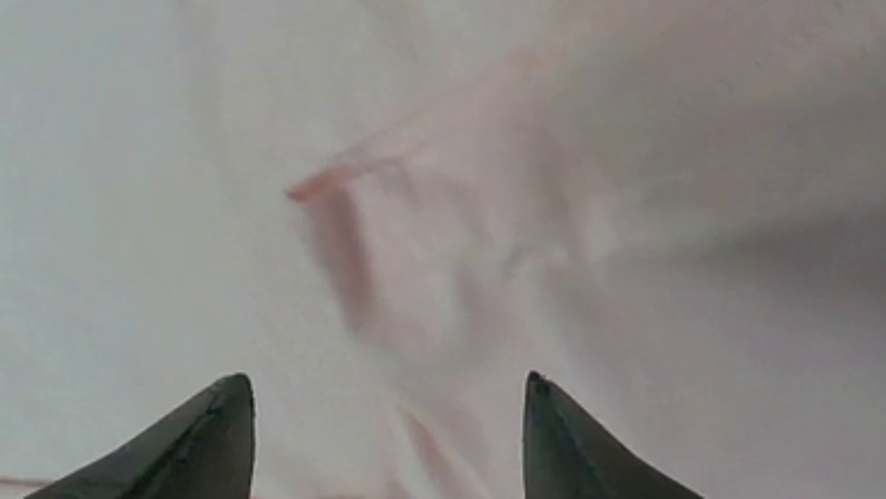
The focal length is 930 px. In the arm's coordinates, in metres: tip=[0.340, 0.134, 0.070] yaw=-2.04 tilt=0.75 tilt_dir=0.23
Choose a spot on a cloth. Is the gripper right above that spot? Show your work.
Cloth: at (687, 76)
Where the gripper would land: (538, 297)
Offset right in the picture ~ 0.027 m
Offset up in the picture ~ 0.048 m
Picture right, in the arm's axes = (cos(yaw), sin(yaw)) = (cos(-2.04), sin(-2.04)) = (-0.452, -0.892)
Picture up, in the arm's axes = (-sin(yaw), cos(yaw)) = (0.892, -0.452)
Move = offset right * picture right + offset up * picture up = 0.027 * (-0.452, -0.892) + 0.048 * (0.892, -0.452) = (0.031, -0.046) m
Target = tip + move = (0.340, 0.134) + (0.031, -0.046) = (0.371, 0.088) m
Length of the move = sqrt(0.031**2 + (-0.046)**2) = 0.055 m
Lined up (within 0.02 m)? 0.055 >= 0.02, so no
